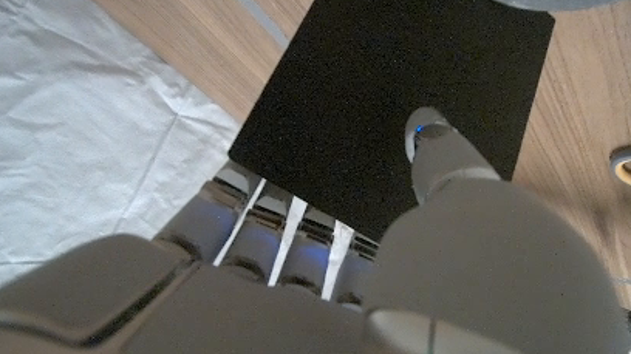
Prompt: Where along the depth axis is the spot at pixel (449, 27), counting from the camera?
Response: roughly 0.175 metres

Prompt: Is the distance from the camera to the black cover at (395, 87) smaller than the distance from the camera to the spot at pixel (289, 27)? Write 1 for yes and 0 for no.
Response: 1

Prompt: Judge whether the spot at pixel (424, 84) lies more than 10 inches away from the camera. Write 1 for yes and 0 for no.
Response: 0

